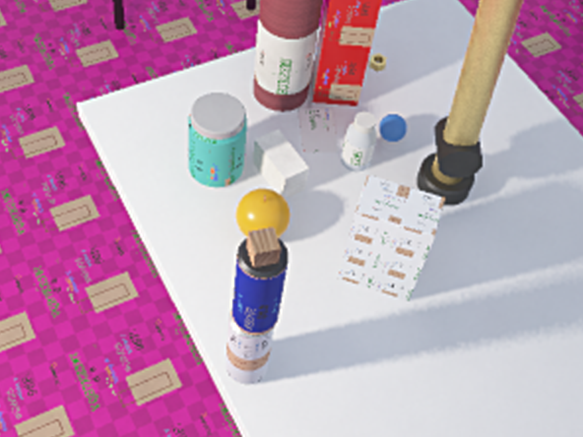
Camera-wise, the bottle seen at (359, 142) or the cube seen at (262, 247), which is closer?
the cube
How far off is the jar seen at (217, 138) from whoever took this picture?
1.16 m
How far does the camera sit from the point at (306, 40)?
1.23 m
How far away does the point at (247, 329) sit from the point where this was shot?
0.97 m
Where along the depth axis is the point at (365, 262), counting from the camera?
1.14 m
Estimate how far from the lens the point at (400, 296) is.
1.17 m
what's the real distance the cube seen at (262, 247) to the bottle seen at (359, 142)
0.43 m
